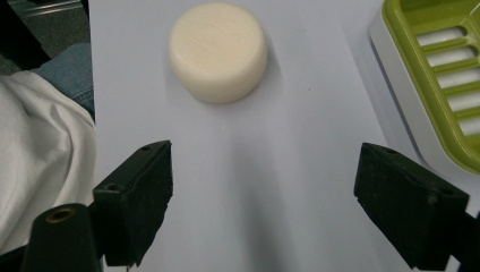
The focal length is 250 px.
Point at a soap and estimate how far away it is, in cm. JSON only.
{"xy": [219, 51], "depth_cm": 15.2}
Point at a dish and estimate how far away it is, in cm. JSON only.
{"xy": [447, 73], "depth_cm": 17.2}
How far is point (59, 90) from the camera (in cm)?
30.8
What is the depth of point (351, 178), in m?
0.162
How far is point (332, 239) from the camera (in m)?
0.152
